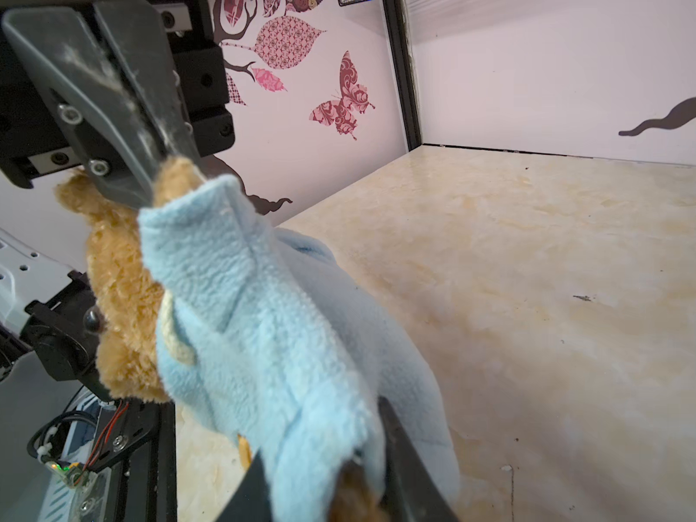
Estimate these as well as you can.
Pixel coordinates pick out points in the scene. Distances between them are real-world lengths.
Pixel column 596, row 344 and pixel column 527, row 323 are 51 millimeters apart.
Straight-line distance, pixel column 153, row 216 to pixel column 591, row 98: 670 millimeters.
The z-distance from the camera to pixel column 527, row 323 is 299 millimeters.
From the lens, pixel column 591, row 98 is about 497 millimeters away.
